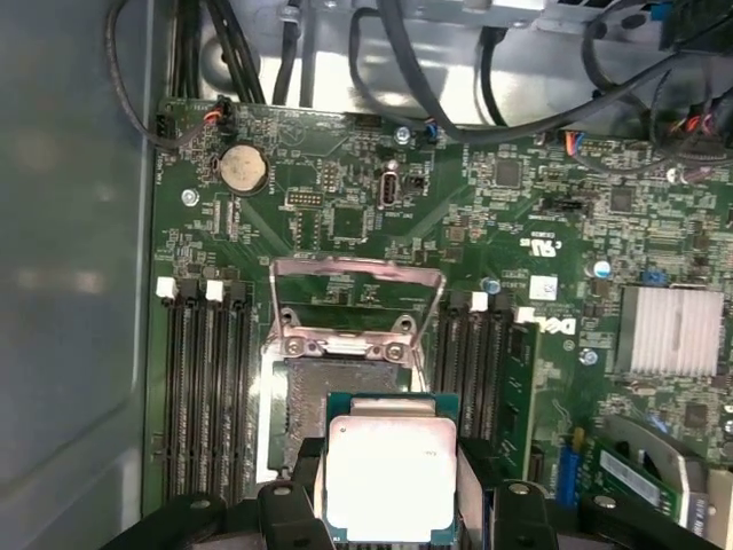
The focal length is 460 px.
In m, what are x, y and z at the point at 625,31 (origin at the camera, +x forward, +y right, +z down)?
(0.232, 0.135, -0.130)

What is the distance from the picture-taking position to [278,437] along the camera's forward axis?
215mm

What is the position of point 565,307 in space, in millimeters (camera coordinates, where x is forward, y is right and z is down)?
(224, 99, 13)

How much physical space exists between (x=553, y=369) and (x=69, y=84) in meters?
0.231

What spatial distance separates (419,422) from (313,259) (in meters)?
0.092

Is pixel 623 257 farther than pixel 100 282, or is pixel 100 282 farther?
pixel 623 257

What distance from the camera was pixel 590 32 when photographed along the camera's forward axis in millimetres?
210

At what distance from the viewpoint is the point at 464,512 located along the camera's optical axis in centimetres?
13.5

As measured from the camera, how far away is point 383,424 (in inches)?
5.98

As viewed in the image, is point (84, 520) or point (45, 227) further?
point (84, 520)

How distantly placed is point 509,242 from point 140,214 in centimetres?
17.1

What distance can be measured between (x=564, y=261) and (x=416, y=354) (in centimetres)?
8.6

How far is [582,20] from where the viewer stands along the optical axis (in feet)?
0.744

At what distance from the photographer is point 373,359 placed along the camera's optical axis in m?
0.213

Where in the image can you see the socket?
[333,384]

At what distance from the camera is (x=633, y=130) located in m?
0.233

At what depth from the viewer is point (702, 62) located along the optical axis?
8.43 inches
